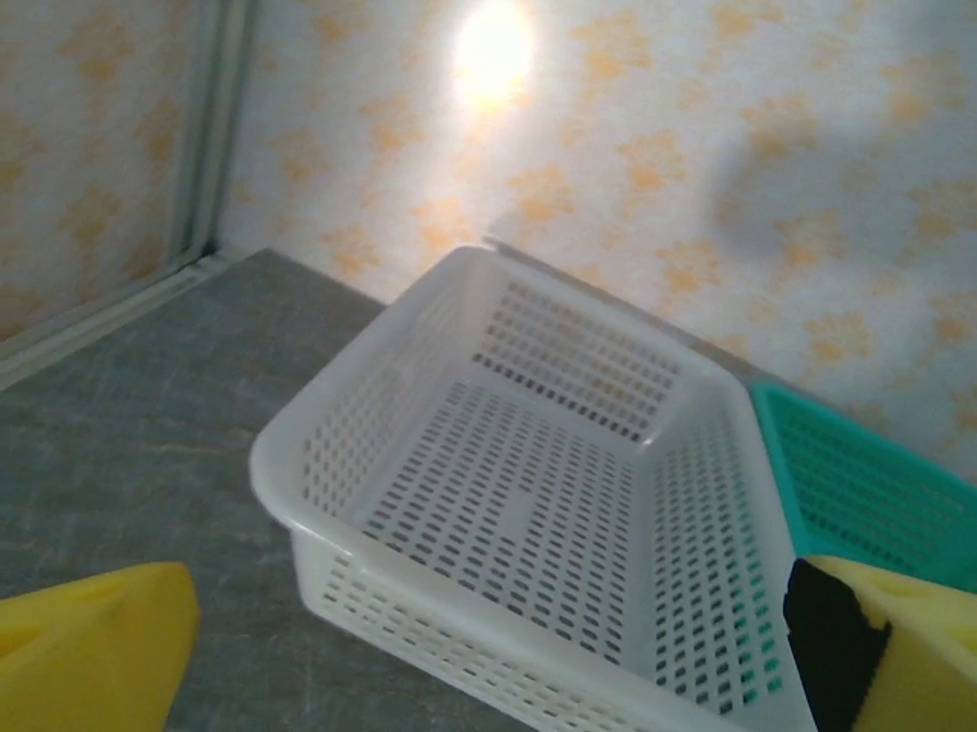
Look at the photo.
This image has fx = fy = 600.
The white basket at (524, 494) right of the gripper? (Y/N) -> Y.
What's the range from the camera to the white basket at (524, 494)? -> Around 43.1cm.
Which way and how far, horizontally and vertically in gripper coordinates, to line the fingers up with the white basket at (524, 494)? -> 2.6cm right, then 19.8cm down.
